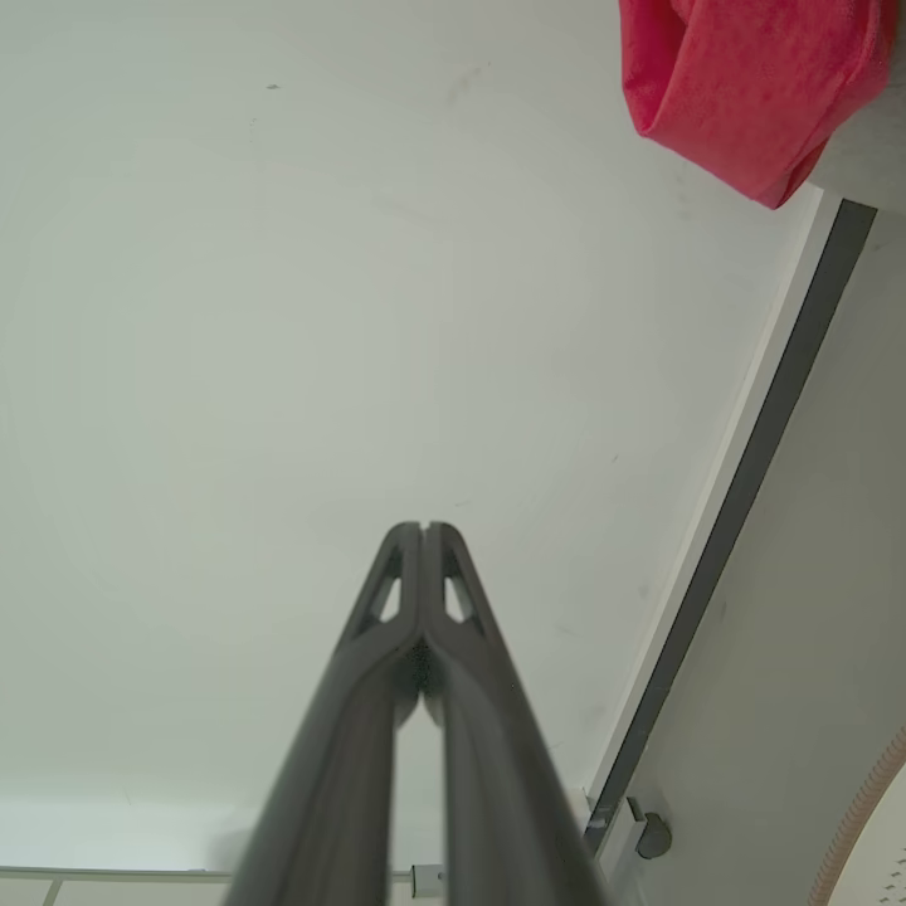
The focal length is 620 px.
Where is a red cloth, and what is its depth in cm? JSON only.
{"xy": [749, 71], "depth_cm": 18.1}
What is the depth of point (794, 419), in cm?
71.0
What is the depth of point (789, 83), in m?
0.179
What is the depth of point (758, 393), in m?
0.687
